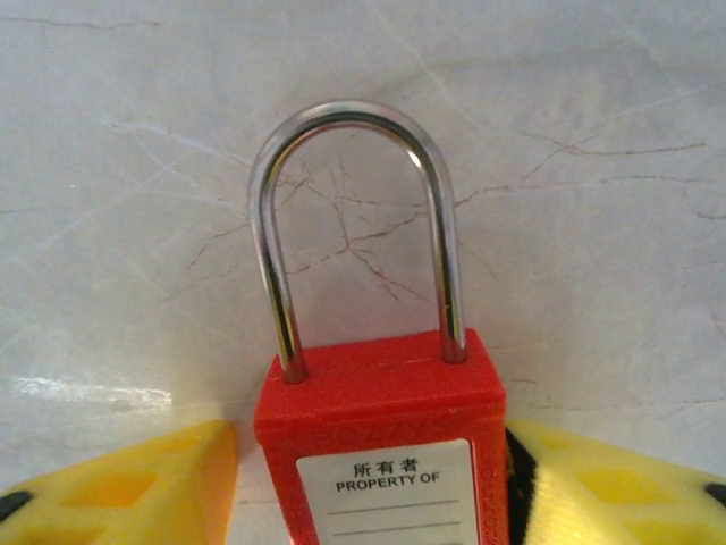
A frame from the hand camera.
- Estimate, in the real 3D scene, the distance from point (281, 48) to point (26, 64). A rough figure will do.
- ~4 cm.
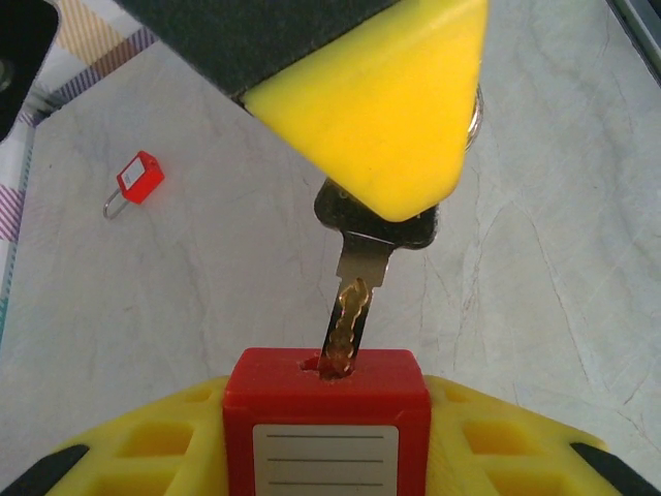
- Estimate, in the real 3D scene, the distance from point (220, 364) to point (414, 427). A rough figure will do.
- ~29 cm.
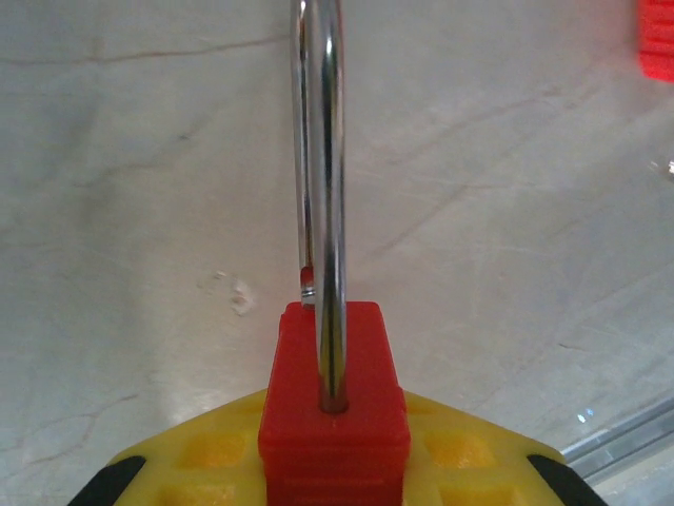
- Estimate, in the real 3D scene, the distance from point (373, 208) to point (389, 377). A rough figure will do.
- ~4 cm.
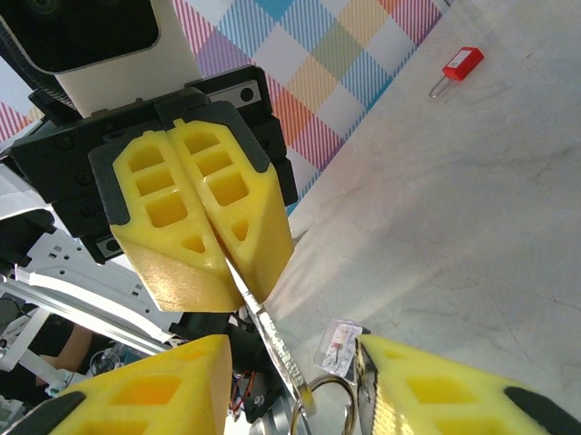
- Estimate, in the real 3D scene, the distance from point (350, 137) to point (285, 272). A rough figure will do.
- ~32 cm.
